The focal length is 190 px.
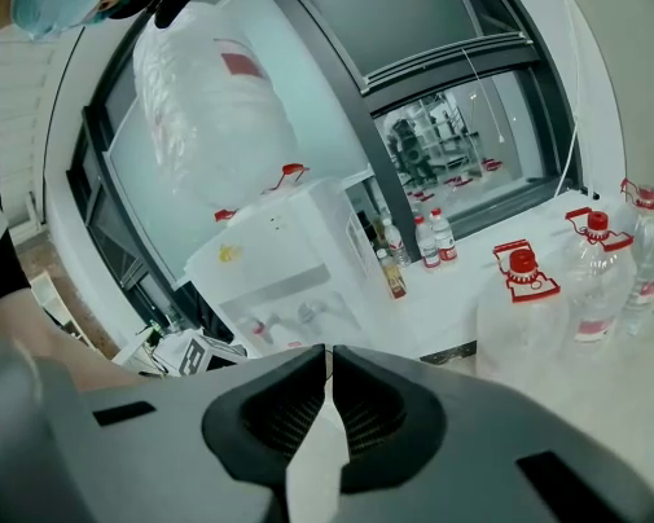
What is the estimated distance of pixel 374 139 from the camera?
657mm

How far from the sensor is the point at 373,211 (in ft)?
3.378

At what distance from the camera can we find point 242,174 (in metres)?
0.279

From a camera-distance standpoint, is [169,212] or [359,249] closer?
[359,249]

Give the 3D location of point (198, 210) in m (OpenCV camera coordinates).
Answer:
(-0.774, -0.297, 1.029)

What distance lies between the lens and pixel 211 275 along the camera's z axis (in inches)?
13.02

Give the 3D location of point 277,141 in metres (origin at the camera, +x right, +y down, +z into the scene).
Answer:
(-0.088, -0.211, 0.303)

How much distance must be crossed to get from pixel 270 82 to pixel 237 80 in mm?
104

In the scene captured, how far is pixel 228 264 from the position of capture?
0.305 m

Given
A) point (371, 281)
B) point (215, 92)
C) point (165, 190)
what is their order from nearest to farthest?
point (215, 92) < point (371, 281) < point (165, 190)

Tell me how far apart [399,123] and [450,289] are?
30.69 inches

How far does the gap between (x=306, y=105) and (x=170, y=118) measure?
2.204ft

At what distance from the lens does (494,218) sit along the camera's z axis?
29.55 inches

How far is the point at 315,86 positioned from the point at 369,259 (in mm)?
779

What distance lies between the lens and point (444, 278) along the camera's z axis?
0.664 metres

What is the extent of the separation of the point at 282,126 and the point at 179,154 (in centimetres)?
19.0

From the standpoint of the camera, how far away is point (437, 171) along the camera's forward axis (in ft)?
3.079

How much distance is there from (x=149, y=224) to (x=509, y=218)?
2263 mm

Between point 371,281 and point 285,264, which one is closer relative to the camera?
point 285,264

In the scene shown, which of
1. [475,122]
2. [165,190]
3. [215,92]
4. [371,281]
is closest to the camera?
[215,92]

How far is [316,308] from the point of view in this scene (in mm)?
363

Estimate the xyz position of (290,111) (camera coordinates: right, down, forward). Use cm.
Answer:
(-16.3, -65.5, 71.2)
